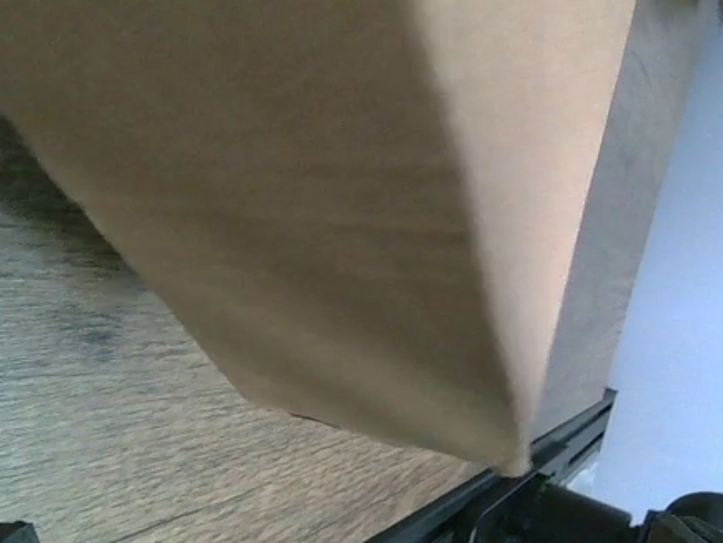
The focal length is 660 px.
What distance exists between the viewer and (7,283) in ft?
0.335

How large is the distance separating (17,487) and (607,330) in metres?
0.524

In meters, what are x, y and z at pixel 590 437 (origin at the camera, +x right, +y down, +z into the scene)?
(0.214, 0.155, 0.606)

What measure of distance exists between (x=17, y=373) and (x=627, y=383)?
2.168 ft

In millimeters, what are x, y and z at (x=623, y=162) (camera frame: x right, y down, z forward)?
(179, -74, 458)

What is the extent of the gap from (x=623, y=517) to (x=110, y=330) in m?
0.348

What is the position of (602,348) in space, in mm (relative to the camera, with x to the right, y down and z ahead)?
(204, 66, 557)

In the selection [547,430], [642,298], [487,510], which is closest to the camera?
[487,510]

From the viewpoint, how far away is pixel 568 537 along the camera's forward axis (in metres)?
0.367

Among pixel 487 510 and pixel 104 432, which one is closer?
pixel 104 432

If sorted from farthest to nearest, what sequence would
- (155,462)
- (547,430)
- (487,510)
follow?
1. (547,430)
2. (487,510)
3. (155,462)

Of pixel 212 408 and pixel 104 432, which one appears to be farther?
pixel 212 408

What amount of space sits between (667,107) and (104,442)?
0.537 metres

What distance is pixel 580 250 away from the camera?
41.6 cm

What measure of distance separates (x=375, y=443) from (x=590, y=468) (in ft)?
1.627

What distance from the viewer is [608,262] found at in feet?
1.630

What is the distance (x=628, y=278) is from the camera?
584 millimetres

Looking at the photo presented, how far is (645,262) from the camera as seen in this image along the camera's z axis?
2.165ft

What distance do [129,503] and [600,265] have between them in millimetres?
411

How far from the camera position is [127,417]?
0.423 ft

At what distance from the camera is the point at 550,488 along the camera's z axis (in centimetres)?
39.7

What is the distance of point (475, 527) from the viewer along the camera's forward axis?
0.321 metres
